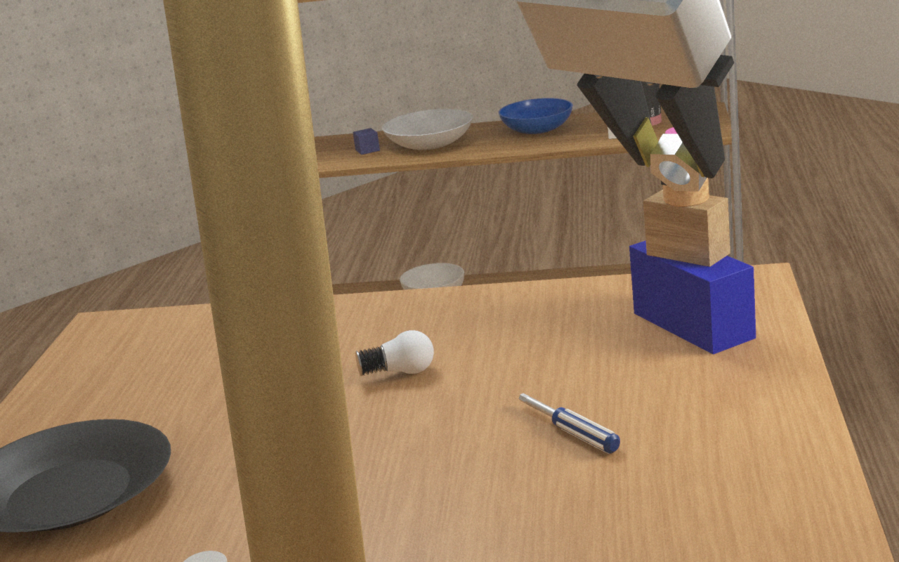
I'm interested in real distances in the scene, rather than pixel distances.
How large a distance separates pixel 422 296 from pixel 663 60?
0.785 m

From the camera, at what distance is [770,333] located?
127.1 cm

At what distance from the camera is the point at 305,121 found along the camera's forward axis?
1.786ft

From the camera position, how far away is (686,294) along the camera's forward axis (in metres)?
1.254

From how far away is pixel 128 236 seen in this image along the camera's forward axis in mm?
3782

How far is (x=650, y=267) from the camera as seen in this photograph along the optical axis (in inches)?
51.03

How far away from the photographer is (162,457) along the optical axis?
3.750ft

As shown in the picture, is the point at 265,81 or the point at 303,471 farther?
the point at 303,471

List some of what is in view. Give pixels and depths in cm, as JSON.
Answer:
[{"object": "block", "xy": [687, 230], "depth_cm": 124.8}, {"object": "bulb", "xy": [397, 355], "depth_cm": 126.1}]

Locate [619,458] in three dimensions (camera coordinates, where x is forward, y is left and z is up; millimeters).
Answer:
(1092, -139, -145)

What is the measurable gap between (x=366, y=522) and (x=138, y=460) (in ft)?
0.791

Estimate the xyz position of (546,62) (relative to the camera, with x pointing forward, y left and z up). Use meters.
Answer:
(0.757, -0.055, 0.124)

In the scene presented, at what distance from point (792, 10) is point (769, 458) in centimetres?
379.1

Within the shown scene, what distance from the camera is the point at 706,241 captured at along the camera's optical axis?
123.8 cm

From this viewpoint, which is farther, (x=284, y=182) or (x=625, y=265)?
(x=625, y=265)

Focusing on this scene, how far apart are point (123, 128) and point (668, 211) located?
270.7 cm

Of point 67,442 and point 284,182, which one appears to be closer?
point 284,182

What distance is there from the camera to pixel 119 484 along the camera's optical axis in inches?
45.01
